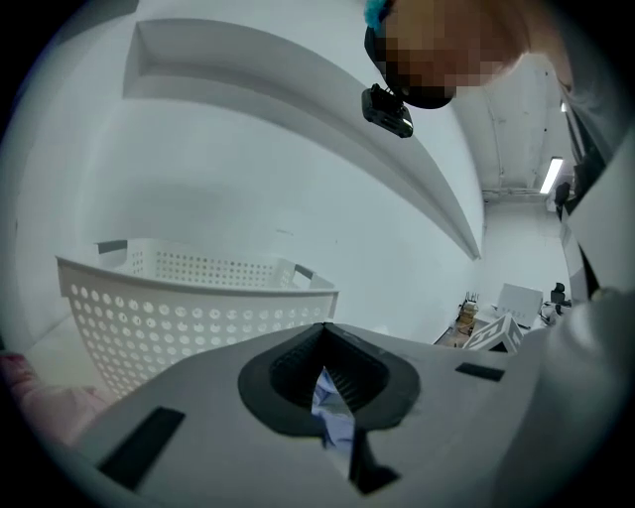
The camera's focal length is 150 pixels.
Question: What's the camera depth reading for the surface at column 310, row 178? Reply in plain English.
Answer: Maybe 39.9 centimeters.

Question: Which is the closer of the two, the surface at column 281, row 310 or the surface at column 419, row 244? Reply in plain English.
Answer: Closer: the surface at column 281, row 310

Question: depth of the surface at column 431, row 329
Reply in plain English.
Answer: It's about 124.8 centimeters away.

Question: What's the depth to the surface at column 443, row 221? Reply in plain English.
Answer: Close to 99.9 centimeters.

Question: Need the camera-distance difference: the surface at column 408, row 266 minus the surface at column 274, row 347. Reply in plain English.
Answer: Something like 66.6 centimeters.

